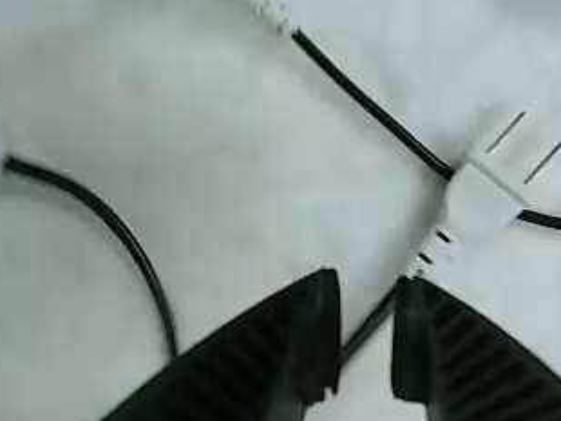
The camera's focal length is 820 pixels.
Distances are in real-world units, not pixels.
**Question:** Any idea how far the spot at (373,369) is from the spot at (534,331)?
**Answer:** The spot at (373,369) and the spot at (534,331) are 4.4cm apart.

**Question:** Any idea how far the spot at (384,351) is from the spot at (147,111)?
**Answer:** The spot at (384,351) and the spot at (147,111) are 9.7cm apart.

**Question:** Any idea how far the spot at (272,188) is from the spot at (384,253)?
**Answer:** The spot at (272,188) and the spot at (384,253) are 3.7cm apart.

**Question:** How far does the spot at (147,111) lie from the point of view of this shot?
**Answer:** The spot at (147,111) has a depth from the camera of 24.5cm.

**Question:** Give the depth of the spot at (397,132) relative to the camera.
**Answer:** Seen from the camera, the spot at (397,132) lies at a depth of 22.2cm.

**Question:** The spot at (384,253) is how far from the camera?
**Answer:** Seen from the camera, the spot at (384,253) lies at a depth of 22.4cm.

